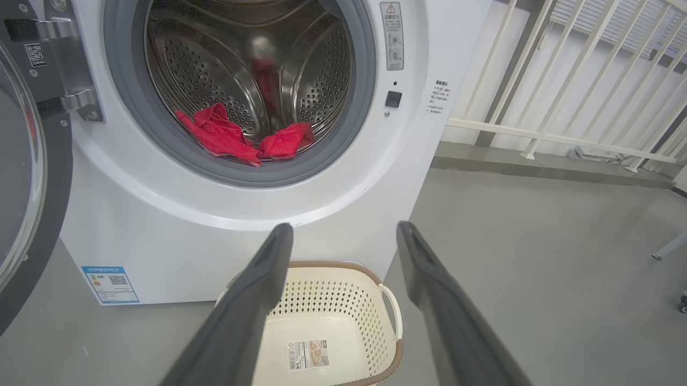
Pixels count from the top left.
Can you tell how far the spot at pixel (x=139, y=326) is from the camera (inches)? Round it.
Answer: Around 18 in.
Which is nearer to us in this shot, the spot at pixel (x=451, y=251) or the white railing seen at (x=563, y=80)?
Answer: The spot at pixel (x=451, y=251).
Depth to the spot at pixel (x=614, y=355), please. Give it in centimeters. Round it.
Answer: Around 67 cm.
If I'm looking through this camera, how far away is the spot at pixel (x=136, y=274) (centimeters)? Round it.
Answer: Around 44 cm.
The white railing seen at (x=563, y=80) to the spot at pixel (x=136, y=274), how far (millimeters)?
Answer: Around 1945 mm.
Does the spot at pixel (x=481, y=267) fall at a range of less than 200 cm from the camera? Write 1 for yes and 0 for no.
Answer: 1
